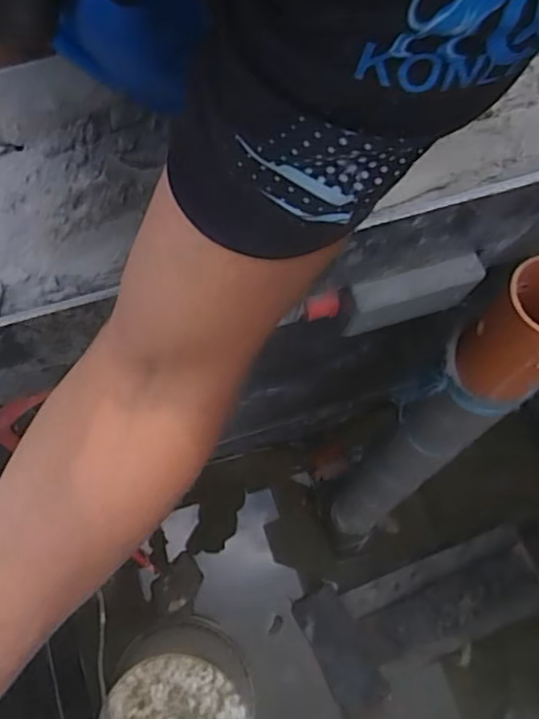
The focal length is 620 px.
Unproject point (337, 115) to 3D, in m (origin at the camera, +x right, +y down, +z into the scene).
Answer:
(0.021, -0.077, 0.198)

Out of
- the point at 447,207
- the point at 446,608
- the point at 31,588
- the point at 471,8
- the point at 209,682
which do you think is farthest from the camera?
the point at 446,608

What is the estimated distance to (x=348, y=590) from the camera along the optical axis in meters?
1.371

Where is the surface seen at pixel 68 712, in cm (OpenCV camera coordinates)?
(-39.4, 68.4, 118.5)

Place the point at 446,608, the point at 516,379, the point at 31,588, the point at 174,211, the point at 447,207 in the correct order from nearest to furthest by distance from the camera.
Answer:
1. the point at 174,211
2. the point at 31,588
3. the point at 447,207
4. the point at 516,379
5. the point at 446,608

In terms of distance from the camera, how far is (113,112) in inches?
19.73

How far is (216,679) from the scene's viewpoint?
1036mm

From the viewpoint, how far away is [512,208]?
19.77 inches

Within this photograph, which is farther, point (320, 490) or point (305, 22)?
point (320, 490)

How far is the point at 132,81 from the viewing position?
1.186 feet

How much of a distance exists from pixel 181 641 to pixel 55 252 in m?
1.109

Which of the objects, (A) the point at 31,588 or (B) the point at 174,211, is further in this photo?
(A) the point at 31,588

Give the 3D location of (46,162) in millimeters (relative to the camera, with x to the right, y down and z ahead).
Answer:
(-185, -164, 495)

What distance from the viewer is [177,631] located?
1346mm

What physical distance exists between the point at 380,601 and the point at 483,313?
3.090 feet

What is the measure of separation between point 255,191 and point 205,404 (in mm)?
109

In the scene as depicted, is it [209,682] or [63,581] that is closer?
[63,581]

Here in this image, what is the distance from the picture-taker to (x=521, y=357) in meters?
0.571

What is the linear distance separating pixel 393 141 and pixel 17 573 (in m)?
0.247

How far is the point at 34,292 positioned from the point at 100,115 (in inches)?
6.49

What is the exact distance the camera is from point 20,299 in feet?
1.502

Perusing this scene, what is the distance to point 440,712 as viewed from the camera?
136.5cm
